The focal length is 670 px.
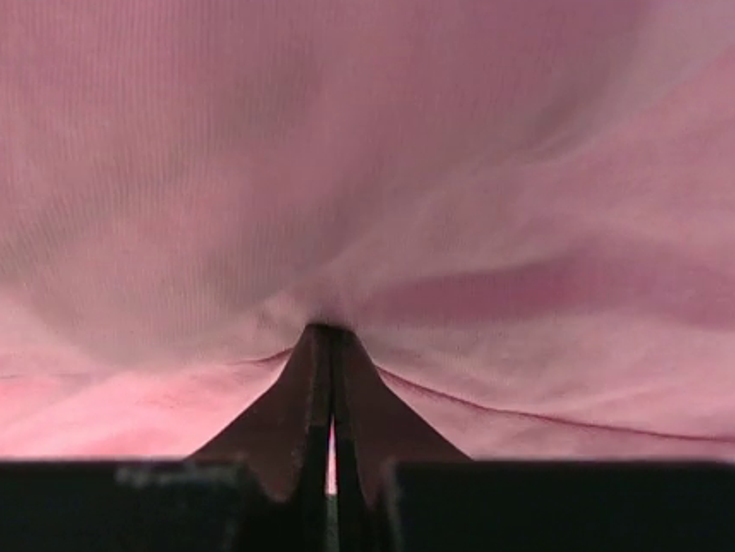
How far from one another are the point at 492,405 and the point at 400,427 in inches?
2.61

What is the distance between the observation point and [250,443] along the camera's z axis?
0.277 ft

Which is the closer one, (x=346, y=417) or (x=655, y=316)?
(x=346, y=417)

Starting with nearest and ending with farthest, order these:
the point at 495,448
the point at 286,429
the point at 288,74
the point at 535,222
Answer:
1. the point at 286,429
2. the point at 288,74
3. the point at 535,222
4. the point at 495,448

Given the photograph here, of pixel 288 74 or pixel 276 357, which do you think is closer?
pixel 288 74

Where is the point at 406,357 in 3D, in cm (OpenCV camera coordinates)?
(0.8, 1.7, 14.3)

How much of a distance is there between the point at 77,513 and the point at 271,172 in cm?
9.2

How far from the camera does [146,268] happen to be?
12.8 centimetres

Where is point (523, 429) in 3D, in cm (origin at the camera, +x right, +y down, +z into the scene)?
(3.6, 3.6, 15.9)

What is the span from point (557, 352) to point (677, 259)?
0.098ft

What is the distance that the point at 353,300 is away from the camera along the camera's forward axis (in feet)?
0.458

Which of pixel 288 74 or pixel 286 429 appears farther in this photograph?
pixel 288 74

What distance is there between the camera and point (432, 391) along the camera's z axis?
0.151 metres

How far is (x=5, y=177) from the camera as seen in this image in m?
0.116

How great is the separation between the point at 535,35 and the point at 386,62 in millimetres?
24

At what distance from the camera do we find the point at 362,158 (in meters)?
0.118

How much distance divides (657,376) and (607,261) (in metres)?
0.033

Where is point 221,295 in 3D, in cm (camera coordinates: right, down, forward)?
(-2.9, 0.4, 13.3)

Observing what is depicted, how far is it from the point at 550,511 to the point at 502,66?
0.090 m

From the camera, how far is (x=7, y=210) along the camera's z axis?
0.118 m

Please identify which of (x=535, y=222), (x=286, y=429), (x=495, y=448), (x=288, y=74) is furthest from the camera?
(x=495, y=448)

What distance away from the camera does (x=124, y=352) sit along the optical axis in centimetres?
14.2

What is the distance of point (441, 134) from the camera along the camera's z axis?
11.6 centimetres
